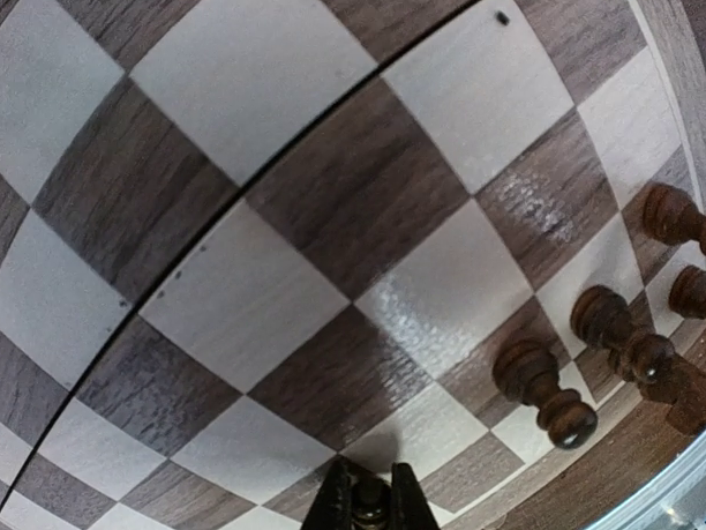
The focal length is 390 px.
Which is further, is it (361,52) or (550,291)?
(550,291)

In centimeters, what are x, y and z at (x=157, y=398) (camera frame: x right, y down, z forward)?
(-4.3, 2.9, 7.4)

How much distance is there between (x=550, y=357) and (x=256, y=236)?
70 millimetres

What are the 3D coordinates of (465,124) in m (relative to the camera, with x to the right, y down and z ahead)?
(0.020, -0.025, 0.065)

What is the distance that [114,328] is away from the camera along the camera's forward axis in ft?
0.219

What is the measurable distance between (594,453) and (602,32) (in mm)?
196

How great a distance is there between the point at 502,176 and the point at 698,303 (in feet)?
0.270

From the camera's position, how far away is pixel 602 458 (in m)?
0.168

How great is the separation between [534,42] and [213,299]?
78mm

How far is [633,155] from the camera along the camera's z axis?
0.074 metres

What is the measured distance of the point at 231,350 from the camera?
0.073 m

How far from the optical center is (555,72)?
0.064 metres

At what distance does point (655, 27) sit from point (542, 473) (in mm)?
144

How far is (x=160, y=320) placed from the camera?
2.68 inches

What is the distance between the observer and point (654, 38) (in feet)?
0.207

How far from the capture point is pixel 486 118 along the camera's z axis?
2.56 inches

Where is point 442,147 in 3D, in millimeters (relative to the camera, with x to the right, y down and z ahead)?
(16, -21, 66)

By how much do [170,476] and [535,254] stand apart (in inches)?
4.12

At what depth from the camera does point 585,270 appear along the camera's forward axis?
0.272ft

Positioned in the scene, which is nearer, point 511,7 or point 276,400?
point 511,7
